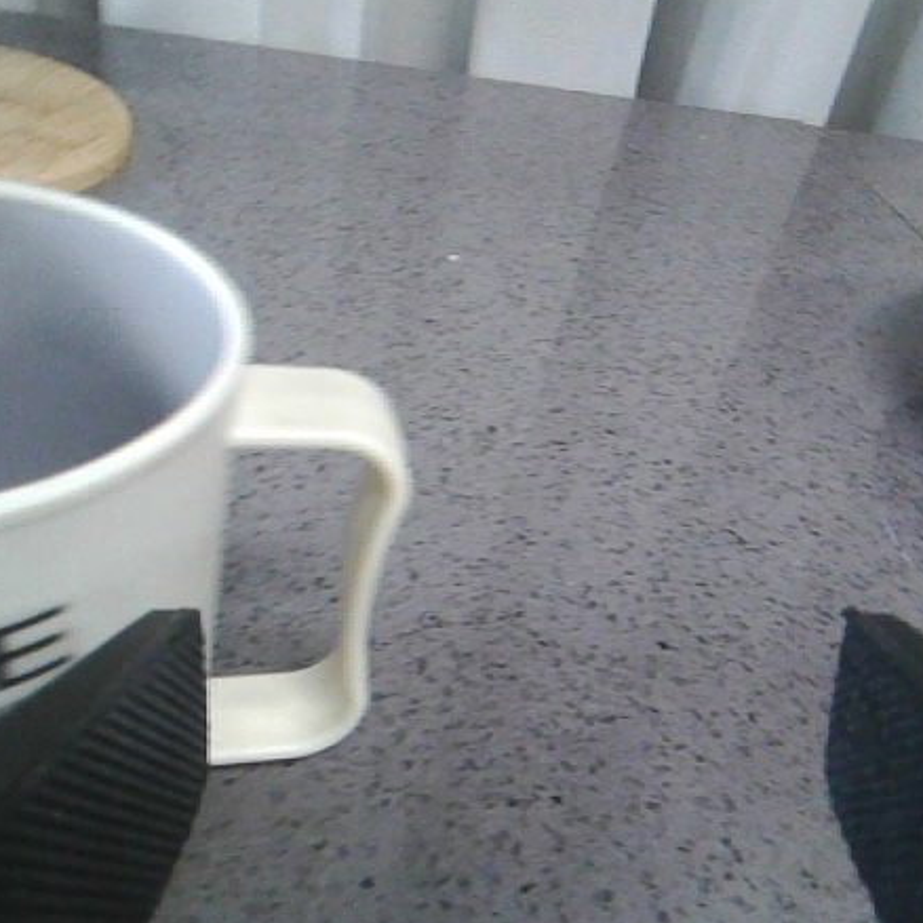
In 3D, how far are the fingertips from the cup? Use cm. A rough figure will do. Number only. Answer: 11
